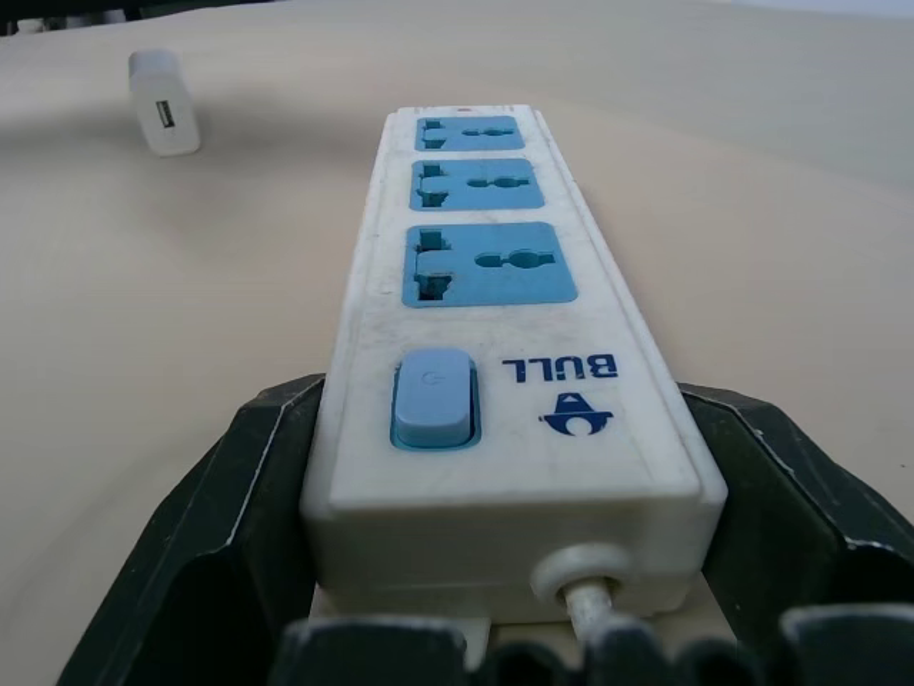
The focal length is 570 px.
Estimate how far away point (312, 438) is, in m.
0.08
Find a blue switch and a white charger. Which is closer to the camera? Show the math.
Blue switch: pixel (432, 398), depth ≈ 7.7 cm
White charger: pixel (166, 123), depth ≈ 26.7 cm
Compare the depths: 7.7 < 26.7
Closer: blue switch
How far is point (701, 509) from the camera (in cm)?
6.9
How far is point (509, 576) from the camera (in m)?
0.08
